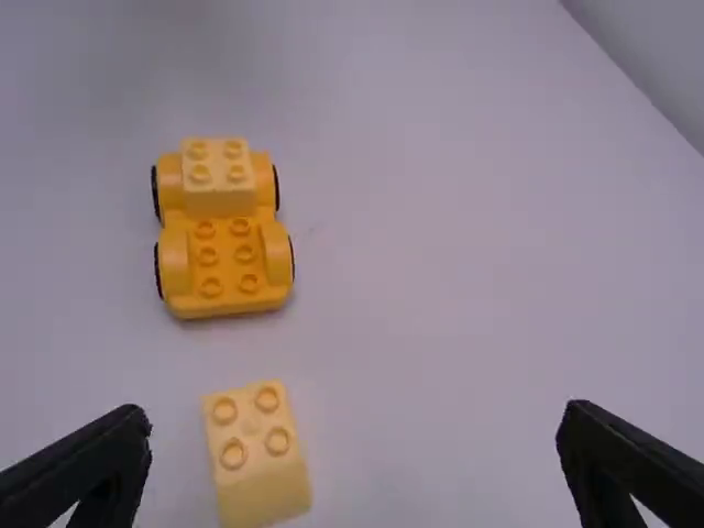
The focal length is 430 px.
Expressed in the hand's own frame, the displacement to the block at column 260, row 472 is 3.4 cm to the left, 5.8 cm down and 3.5 cm forward.
